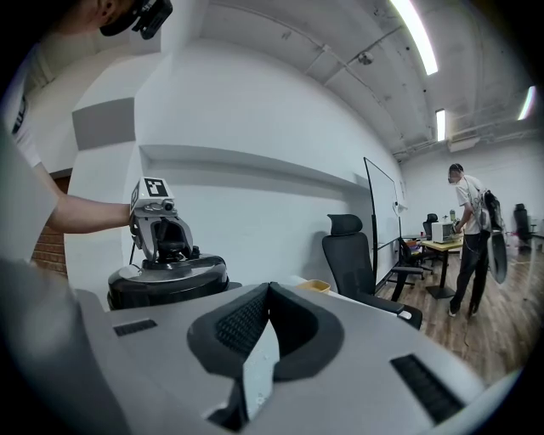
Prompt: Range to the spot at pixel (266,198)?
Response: approximately 83.9 centimeters

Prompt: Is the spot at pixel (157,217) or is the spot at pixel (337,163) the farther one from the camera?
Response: the spot at pixel (337,163)

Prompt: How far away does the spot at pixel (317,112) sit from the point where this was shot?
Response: approximately 101.6 centimeters

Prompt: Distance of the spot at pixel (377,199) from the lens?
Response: approximately 106.0 centimeters

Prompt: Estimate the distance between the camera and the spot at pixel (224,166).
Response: approximately 72.4 centimeters

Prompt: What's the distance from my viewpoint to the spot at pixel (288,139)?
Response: approximately 78.5 centimeters

